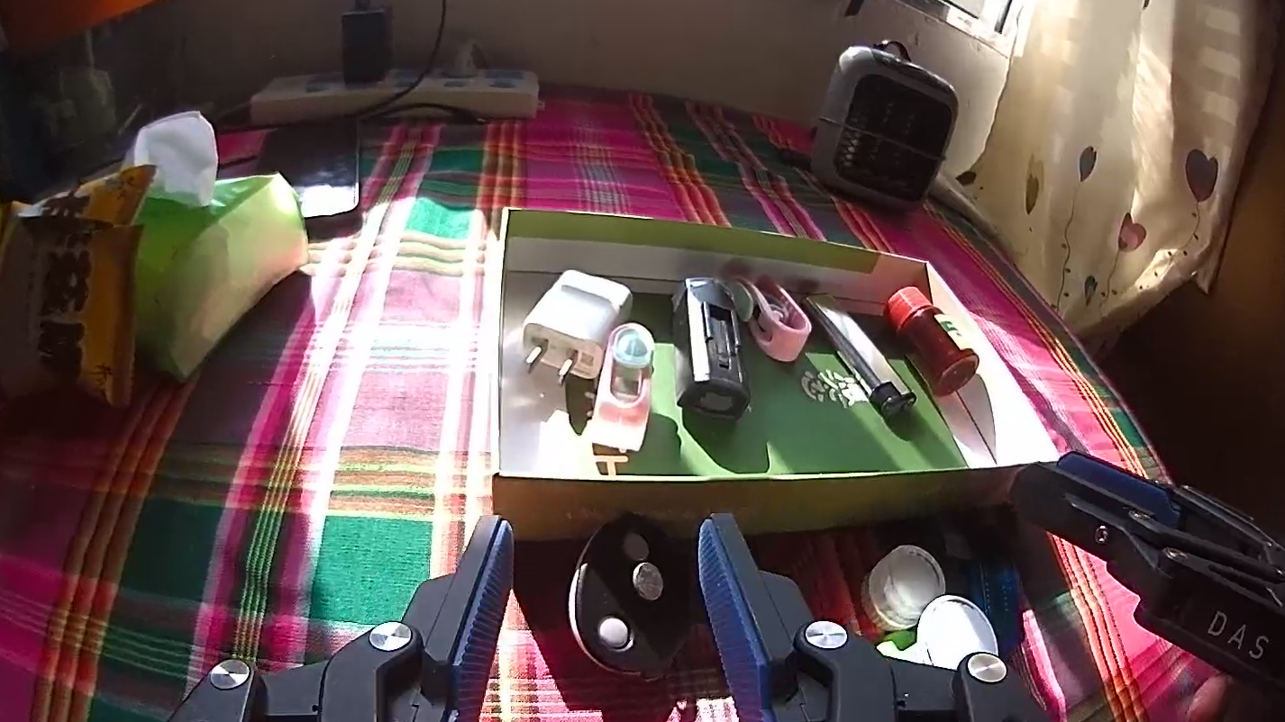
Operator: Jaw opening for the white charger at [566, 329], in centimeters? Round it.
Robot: 3 centimeters
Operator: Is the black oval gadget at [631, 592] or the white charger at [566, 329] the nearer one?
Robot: the black oval gadget
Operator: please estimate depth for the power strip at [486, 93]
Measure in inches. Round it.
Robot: 16 inches
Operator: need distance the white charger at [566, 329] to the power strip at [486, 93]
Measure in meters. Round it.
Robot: 0.30 meters
